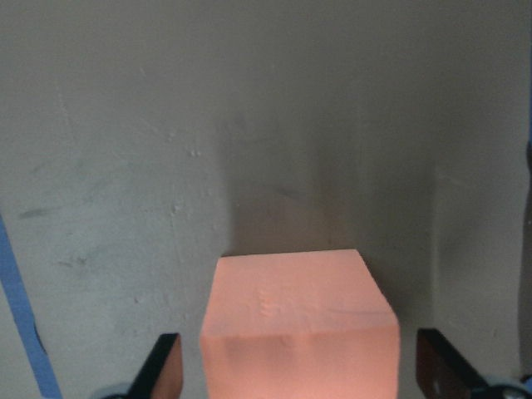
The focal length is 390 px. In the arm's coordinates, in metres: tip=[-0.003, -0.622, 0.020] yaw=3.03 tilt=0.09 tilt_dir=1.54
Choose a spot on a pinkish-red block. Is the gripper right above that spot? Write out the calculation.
Pinkish-red block: pixel (300, 326)
Spot straight below the gripper: (293, 314)
Offset right in the picture ≈ -0.001 m
Offset up in the picture ≈ 0.028 m, after correcting for the viewing angle (in raw pixels, the point is below the landing spot)
Picture right, in the arm's axes = (cos(yaw), sin(yaw)) = (cos(3.03), sin(3.03)) = (-0.994, 0.111)
Picture up, in the arm's axes = (-sin(yaw), cos(yaw)) = (-0.111, -0.994)
Move = offset right × picture right + offset up × picture up = -0.001 × (-0.994, 0.111) + 0.028 × (-0.111, -0.994) = (-0.002, -0.028) m
New position = tip + move = (-0.003, -0.622) + (-0.002, -0.028) = (-0.005, -0.650) m
Length of the move = √((-0.002)² + (-0.028)²) = 0.028 m
Lined up (within 0.02 m)? 0.028 ≥ 0.02, so no
